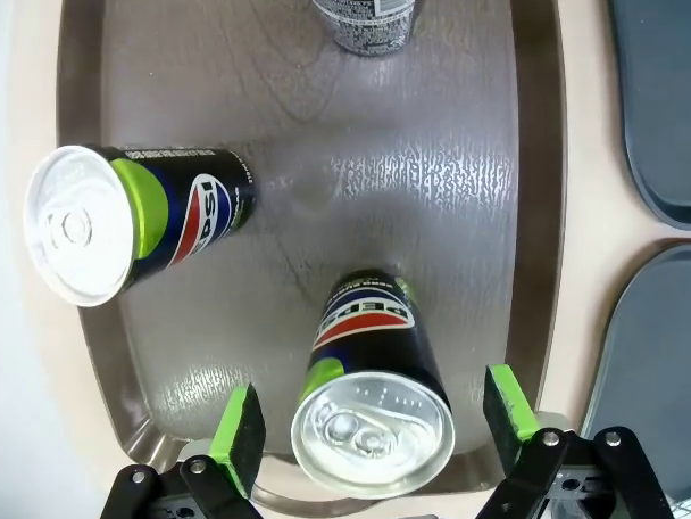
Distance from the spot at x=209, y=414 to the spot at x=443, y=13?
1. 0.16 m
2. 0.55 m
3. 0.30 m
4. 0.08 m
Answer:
3
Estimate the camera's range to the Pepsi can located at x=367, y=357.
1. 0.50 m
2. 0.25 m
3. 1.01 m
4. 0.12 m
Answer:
4
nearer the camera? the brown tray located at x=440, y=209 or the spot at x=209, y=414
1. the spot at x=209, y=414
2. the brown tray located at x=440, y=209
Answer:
2
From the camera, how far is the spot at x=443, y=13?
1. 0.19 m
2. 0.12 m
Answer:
1
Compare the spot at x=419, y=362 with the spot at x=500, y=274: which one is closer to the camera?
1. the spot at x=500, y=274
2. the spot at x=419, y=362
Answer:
2
